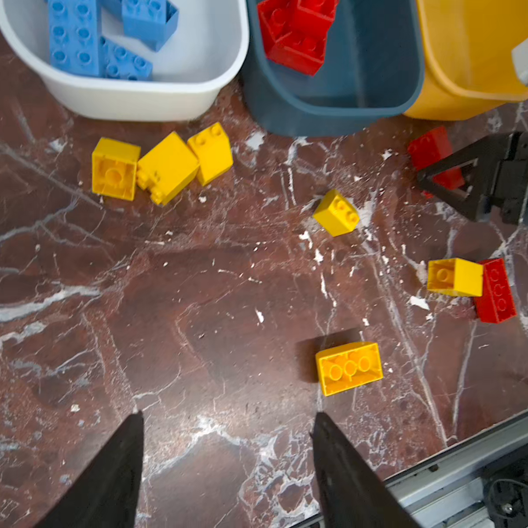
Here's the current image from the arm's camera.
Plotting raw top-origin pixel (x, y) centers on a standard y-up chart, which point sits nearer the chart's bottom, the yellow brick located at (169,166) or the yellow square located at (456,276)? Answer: the yellow brick
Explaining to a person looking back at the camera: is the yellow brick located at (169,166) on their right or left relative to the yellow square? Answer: right
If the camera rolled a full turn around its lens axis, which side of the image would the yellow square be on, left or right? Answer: right
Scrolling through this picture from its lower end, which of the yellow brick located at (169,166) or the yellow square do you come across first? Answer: the yellow square
